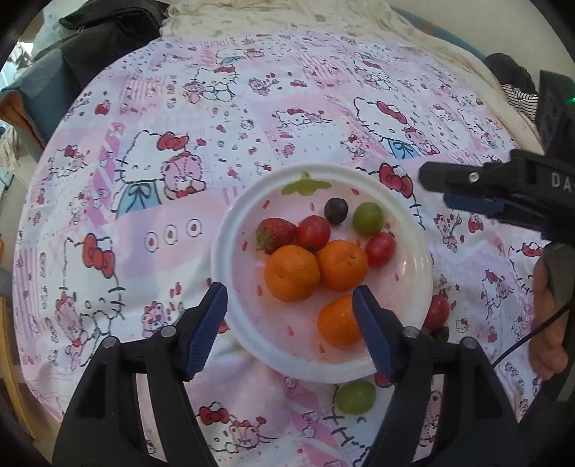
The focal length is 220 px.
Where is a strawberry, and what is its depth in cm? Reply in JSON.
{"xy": [275, 234], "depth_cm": 17.4}
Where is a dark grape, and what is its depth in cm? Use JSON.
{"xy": [336, 210], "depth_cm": 20.6}
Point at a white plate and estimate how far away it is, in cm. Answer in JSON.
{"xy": [230, 259], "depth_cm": 17.1}
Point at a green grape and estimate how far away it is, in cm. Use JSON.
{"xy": [367, 217], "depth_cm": 19.7}
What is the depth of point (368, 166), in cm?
23.1
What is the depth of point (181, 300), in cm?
16.1
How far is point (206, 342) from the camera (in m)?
0.08
